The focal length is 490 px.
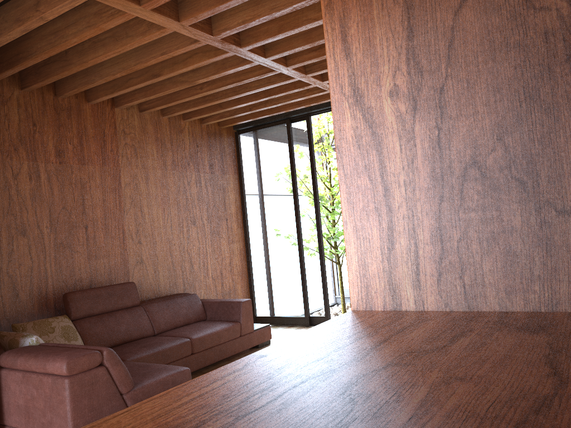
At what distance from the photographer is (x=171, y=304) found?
4.33 meters

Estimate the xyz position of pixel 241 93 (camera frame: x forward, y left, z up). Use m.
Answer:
(4.35, 0.46, 1.09)

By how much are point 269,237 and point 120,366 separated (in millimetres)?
3162

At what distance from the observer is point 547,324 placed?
0.60 metres

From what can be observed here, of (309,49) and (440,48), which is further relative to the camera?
(309,49)

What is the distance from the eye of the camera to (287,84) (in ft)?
14.5

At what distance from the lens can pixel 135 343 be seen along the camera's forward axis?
373 centimetres

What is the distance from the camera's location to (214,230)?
536cm

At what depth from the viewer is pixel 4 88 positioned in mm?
3596

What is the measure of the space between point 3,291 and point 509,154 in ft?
12.0

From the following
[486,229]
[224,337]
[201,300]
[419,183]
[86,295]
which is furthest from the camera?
[201,300]

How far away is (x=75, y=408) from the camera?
7.64ft

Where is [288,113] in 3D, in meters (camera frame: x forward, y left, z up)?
(5.39, 0.06, 1.13)

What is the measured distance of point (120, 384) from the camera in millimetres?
2550

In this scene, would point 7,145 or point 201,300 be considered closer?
point 7,145

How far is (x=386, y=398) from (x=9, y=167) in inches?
152

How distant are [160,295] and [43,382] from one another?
223 centimetres

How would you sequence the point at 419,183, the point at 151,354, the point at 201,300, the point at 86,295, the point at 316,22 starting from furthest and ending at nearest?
the point at 201,300, the point at 86,295, the point at 151,354, the point at 316,22, the point at 419,183

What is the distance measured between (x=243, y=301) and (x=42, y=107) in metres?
2.27

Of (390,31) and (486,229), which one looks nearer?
(486,229)

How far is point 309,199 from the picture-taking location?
5.37m

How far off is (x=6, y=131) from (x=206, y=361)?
227 centimetres

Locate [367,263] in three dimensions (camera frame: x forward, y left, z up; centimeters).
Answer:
(82, -12, -8)
